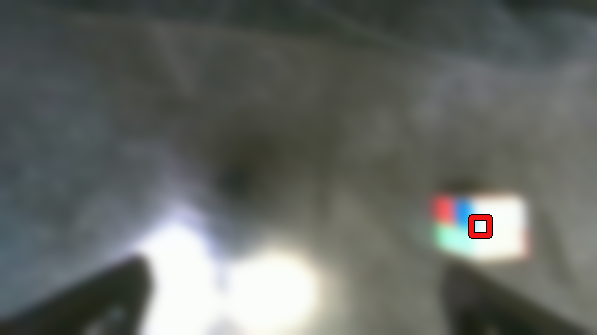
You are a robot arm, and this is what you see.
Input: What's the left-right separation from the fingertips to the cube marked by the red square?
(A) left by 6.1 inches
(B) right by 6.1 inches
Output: (B) right by 6.1 inches
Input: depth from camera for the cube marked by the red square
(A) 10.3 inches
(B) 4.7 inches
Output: (A) 10.3 inches
